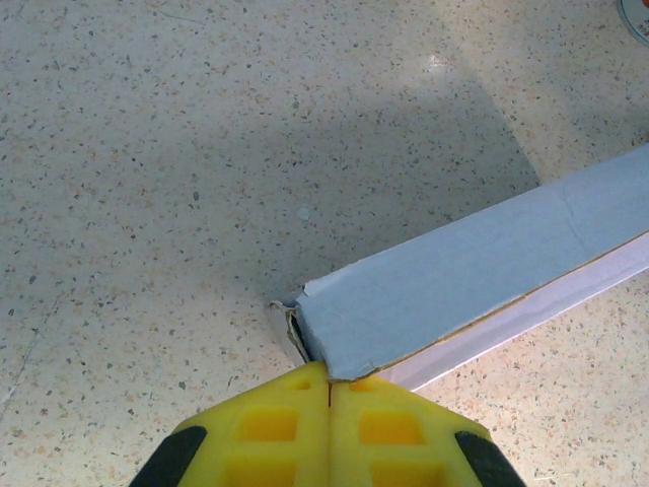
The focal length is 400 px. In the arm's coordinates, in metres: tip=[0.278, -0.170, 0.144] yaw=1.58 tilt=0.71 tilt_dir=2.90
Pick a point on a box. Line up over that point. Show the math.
Box: pixel (418, 308)
Spot straight below the gripper: (281, 352)
Offset right in the image ≈ 0.019 m
Offset up in the image ≈ 0.019 m
Image right, in the arm's axes = (cos(yaw), sin(yaw)) = (cos(1.58), sin(1.58)) = (-0.009, 1.000)
Image up, in the arm's axes = (-sin(yaw), cos(yaw)) = (-1.000, -0.009)
Move = offset right · image right + offset up · image up = 0.019 · (-0.009, 1.000) + 0.019 · (-1.000, -0.009) = (-0.019, 0.019) m
Target = tip + move = (0.278, -0.170) + (-0.019, 0.019) = (0.259, -0.151) m
Length of the move = √((-0.019)² + 0.019²) = 0.027 m
Lined up already (within 0.02 m)? 0.027 ≥ 0.02, so no
